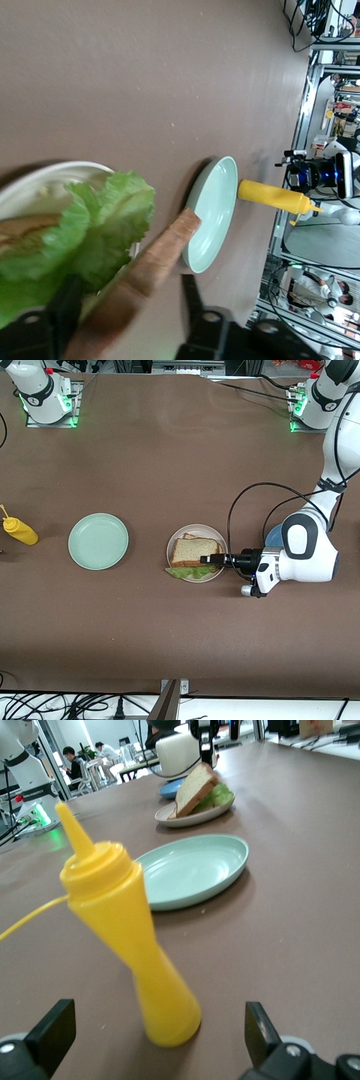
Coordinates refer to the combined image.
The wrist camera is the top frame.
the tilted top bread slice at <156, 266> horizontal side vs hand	right
